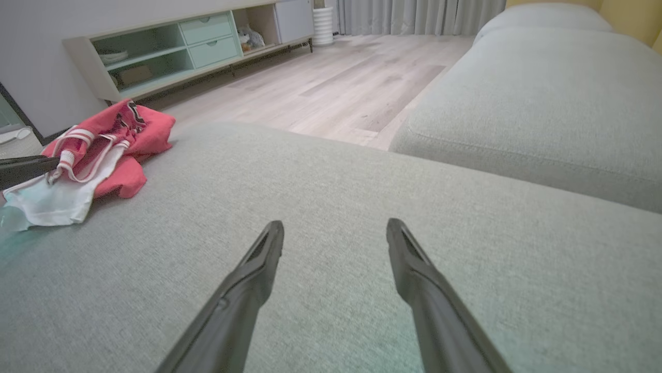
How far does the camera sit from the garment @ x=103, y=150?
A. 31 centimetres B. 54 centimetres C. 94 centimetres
A.
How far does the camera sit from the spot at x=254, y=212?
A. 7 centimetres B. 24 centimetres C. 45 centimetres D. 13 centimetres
B.
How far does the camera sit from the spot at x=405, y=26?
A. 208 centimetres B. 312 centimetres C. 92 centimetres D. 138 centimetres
B.
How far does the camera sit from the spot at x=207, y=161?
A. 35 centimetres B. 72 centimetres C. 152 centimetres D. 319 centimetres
A.
